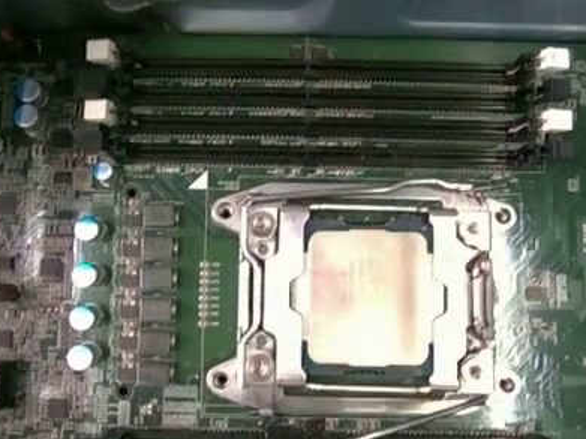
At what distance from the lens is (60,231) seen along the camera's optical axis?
0.20 m

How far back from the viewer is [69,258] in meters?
0.20

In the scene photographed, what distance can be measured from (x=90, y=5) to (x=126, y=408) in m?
0.13

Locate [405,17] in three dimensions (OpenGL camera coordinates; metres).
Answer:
(0.038, 0.068, -0.201)

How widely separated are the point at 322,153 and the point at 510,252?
2.82 inches

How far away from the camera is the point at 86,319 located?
0.610 ft

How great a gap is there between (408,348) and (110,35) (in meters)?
0.15

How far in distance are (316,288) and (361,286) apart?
0.01 m

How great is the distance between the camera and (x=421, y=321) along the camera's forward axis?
0.630 ft

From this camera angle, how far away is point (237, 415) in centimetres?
19.3

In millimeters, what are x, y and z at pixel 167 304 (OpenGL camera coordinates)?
(-40, -27, -189)

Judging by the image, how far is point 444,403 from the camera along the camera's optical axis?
194 millimetres

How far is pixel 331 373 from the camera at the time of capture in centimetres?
19.4

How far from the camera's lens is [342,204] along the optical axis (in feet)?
0.65
